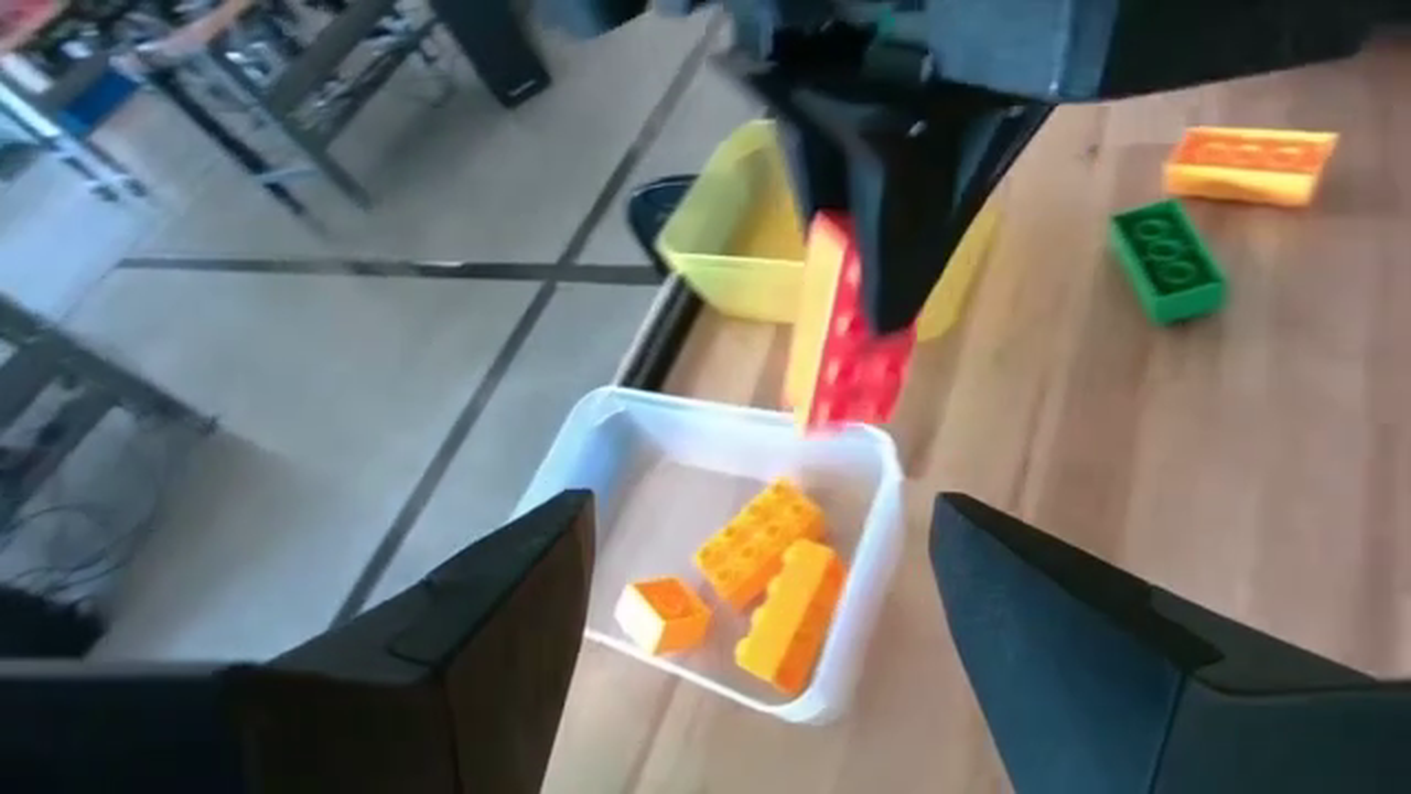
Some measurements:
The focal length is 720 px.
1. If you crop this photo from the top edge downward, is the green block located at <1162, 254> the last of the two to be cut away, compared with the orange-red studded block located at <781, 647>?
no
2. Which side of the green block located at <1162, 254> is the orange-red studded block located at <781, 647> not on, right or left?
right
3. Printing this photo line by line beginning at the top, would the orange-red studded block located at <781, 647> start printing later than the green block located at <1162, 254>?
yes
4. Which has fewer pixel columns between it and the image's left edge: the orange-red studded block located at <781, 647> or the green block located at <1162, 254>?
the orange-red studded block
